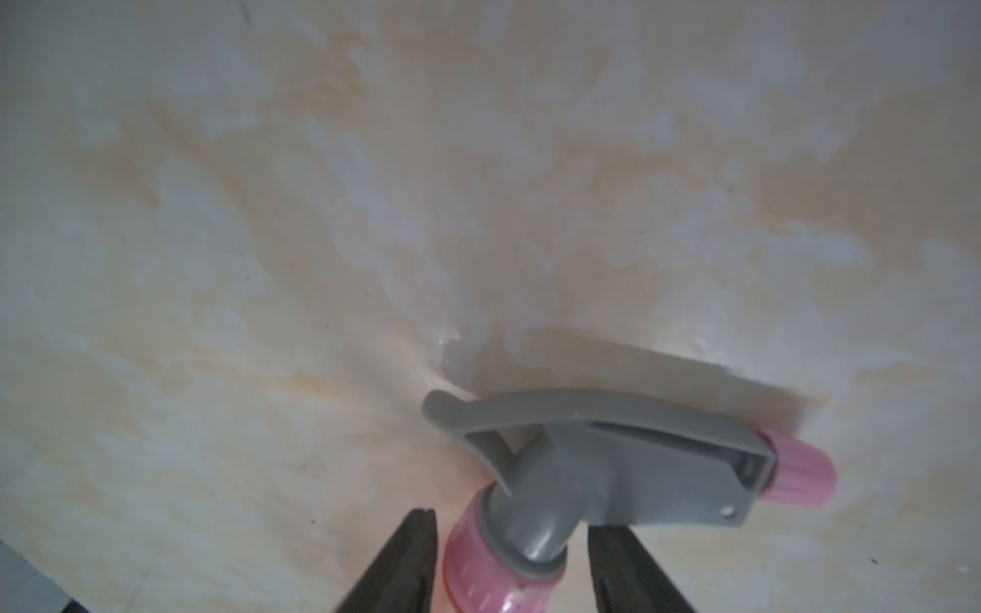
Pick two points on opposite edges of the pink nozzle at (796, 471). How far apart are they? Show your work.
True size ≈ 1.4 cm
Edge pixels: (796, 438), (796, 504)
Apparent size = 504 − 438 = 66 px
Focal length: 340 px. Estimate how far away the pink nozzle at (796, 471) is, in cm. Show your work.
Depth = focal length × true size / apparent size = 340 × 1.4 / 66 = 7.2 cm
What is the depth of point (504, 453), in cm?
8.6
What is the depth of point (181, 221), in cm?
7.6
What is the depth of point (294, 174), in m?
0.067
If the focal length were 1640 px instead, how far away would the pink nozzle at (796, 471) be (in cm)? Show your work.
Depth = focal length × true size / apparent size = 1640 × 1.4 / 66 = 34.8 cm
